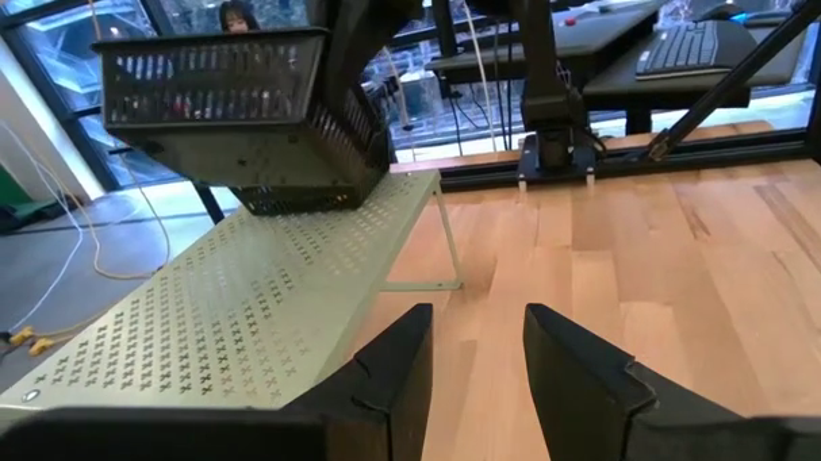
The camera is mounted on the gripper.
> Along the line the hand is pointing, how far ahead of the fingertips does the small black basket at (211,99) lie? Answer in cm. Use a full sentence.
The gripper's remaining advance to be level with the small black basket at (211,99) is 16.3 cm.
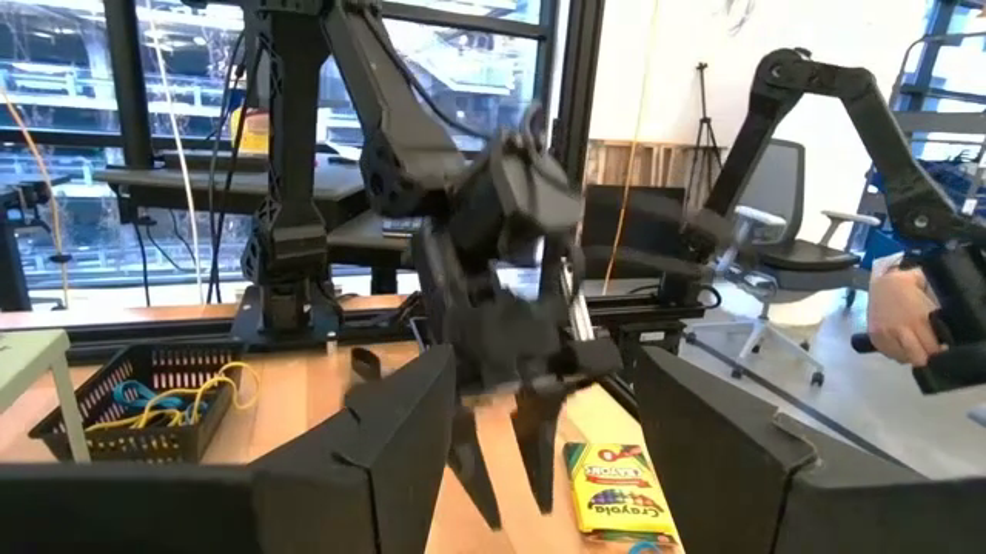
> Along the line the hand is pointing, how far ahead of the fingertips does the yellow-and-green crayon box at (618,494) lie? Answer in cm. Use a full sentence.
The gripper's remaining advance to be level with the yellow-and-green crayon box at (618,494) is 22.3 cm.
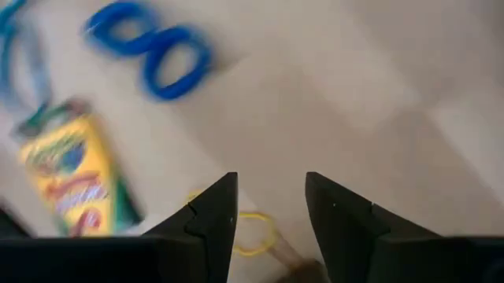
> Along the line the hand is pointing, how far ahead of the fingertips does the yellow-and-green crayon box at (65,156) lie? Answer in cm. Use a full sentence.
The gripper's remaining advance to be level with the yellow-and-green crayon box at (65,156) is 9.3 cm.
